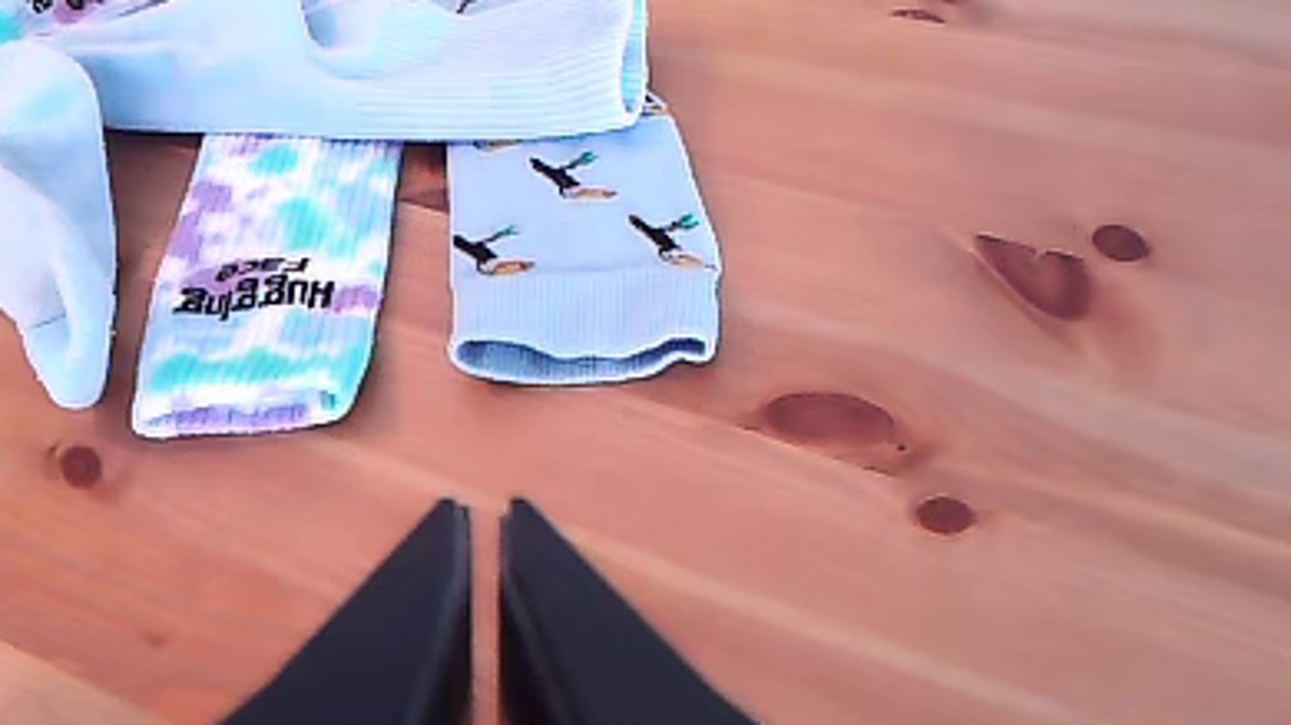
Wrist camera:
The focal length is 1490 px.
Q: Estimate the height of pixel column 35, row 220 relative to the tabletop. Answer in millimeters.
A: 28 mm
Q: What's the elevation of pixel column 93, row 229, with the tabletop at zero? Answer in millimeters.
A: 24 mm
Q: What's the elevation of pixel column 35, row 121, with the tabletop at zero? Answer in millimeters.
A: 37 mm
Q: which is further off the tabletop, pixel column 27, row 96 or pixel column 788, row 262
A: Pixel column 27, row 96
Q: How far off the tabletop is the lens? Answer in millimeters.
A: 342 mm
